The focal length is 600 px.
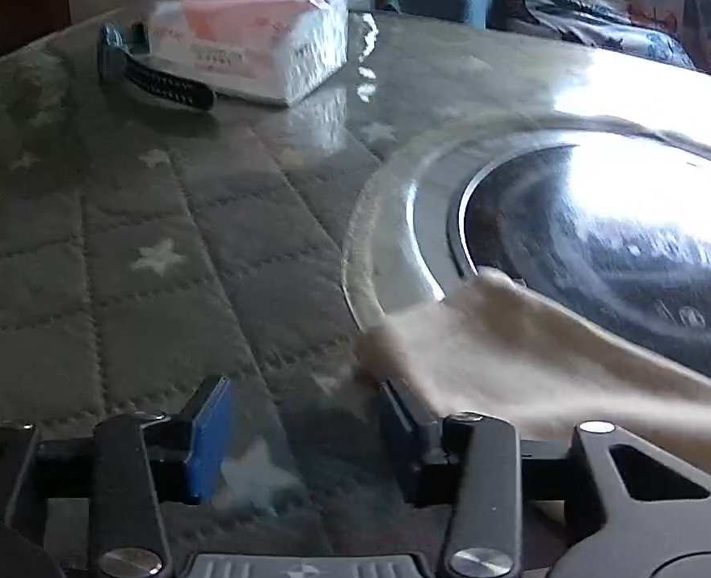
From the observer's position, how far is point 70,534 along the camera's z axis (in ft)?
0.428

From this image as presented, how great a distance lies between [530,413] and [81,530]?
0.124 metres

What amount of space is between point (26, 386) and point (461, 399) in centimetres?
14.6

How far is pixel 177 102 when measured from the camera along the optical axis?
1.220 feet

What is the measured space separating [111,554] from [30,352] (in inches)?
6.36

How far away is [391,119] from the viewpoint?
1.187ft

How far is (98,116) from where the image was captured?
362 millimetres

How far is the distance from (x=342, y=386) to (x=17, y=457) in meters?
0.125

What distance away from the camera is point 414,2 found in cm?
122.5

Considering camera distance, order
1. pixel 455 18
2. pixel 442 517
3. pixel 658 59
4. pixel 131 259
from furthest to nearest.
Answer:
pixel 658 59 → pixel 455 18 → pixel 131 259 → pixel 442 517

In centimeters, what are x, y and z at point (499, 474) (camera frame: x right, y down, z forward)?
(2.2, 2.8, 8.4)

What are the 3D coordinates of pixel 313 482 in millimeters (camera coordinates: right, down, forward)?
(-12, 56, 165)

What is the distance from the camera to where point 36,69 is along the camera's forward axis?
45.5 cm

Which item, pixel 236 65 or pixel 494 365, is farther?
pixel 236 65

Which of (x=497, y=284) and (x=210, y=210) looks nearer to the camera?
(x=497, y=284)

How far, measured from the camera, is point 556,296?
0.239 m

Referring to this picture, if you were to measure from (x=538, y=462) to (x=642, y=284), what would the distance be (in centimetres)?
18.3

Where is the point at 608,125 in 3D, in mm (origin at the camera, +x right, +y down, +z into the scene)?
(176, -109, 374)

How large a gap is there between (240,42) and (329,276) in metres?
0.202

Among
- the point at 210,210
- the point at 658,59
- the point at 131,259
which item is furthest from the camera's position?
the point at 658,59

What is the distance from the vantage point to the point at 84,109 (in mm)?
375

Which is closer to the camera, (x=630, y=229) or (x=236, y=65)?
(x=630, y=229)

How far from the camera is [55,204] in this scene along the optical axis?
0.908 ft
